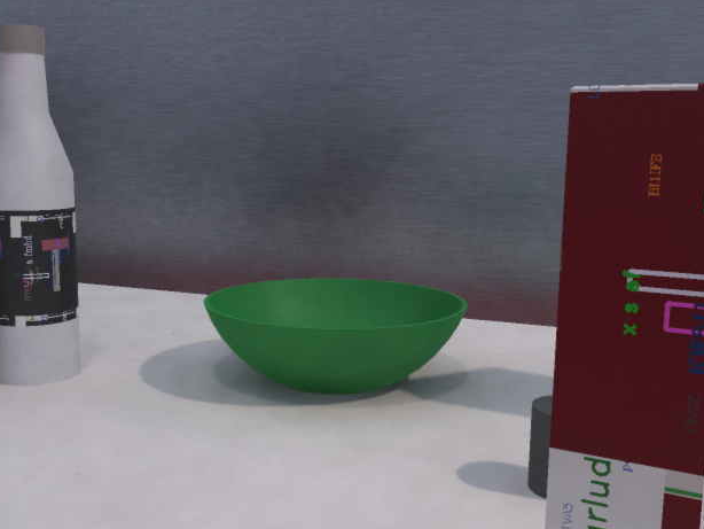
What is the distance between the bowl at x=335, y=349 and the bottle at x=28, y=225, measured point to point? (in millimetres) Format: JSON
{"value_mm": 214}
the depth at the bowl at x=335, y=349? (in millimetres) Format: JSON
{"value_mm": 483}
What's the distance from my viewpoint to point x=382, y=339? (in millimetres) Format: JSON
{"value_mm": 484}
